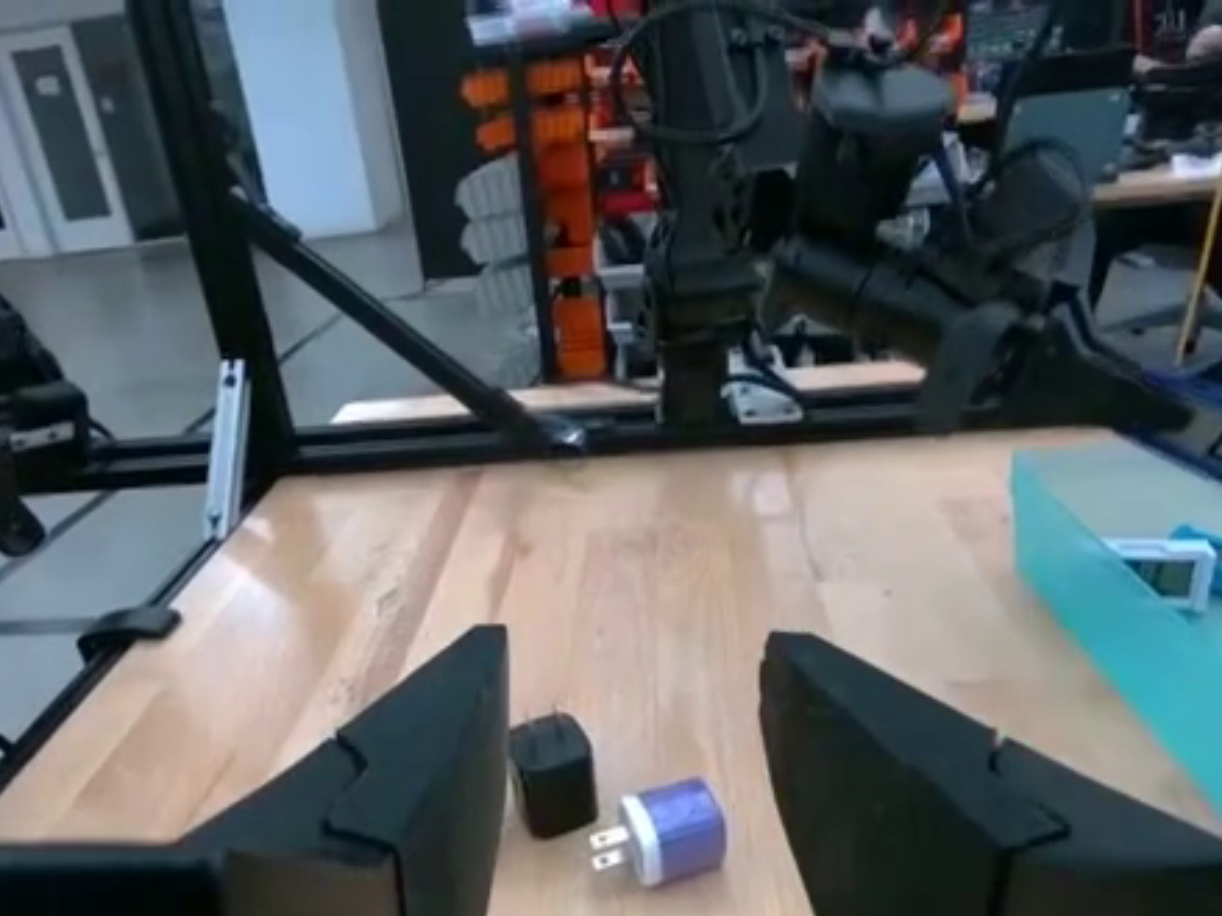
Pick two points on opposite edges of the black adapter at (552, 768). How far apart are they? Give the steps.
Actual span ≈ 4.8 cm
Opposite edges: (544, 718), (564, 833)
Span in pixels = √((564 − 544)² + (833 − 718)²) = 117 px
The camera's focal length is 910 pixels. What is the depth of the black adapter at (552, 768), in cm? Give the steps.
Distance from the camera = focal length × actual span ÷ span in pixels = 910 × 4.8 ÷ 117 = 37.3 cm
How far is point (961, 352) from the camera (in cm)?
41.0
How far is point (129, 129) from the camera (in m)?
4.732
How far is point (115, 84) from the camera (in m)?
4.638
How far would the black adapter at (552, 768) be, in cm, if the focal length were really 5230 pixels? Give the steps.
Distance from the camera = focal length × actual span ÷ span in pixels = 5230 × 4.8 ÷ 117 = 214.6 cm
